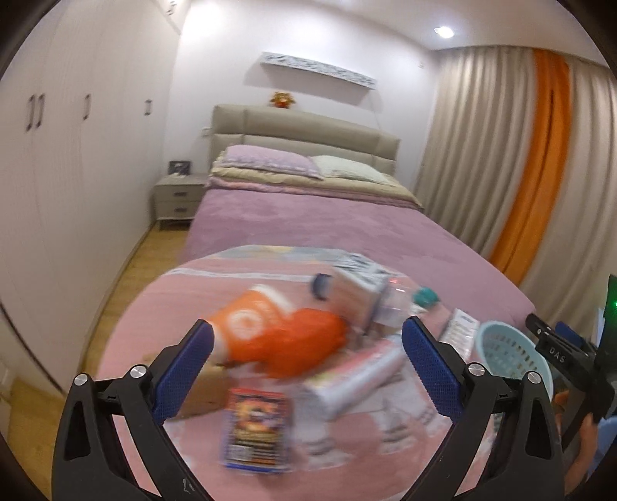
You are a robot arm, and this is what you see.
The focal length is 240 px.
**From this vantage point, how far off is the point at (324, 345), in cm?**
Roughly 24.6 centimeters.

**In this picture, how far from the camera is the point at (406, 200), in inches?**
Close to 75.3 inches.

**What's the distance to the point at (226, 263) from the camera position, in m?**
About 0.428 meters.

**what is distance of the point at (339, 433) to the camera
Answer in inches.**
It's roughly 8.1 inches from the lens.

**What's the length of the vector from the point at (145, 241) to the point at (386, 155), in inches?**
About 98.2 inches.

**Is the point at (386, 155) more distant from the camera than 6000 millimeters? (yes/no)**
No

